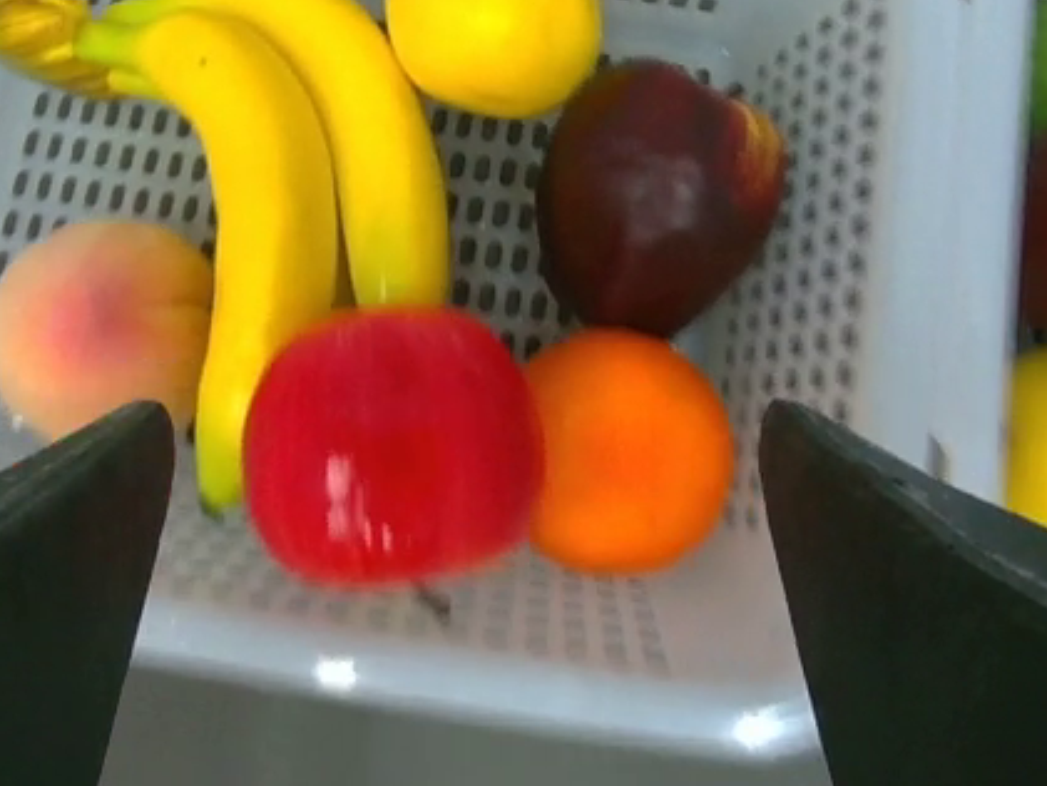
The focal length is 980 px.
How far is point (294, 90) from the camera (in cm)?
30.0
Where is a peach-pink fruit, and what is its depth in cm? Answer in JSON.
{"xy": [93, 322], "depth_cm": 28.2}
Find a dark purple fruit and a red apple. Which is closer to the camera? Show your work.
Dark purple fruit: pixel (652, 192), depth ≈ 28.6 cm
Red apple: pixel (391, 441), depth ≈ 22.8 cm
Comparison: 22.8 < 28.6
Closer: red apple
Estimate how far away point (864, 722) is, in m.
0.109
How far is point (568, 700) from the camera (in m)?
0.233
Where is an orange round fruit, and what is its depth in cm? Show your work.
Location: (627, 451)
Edges: (628, 330), (635, 572)
Span in the image = √((635 - 628)² + (572 - 330)²) = 242 px
Physical span ≈ 7.1 cm
Depth = focal length × physical span / span in the image = 980 × 7.1 / 242 = 28.8 cm
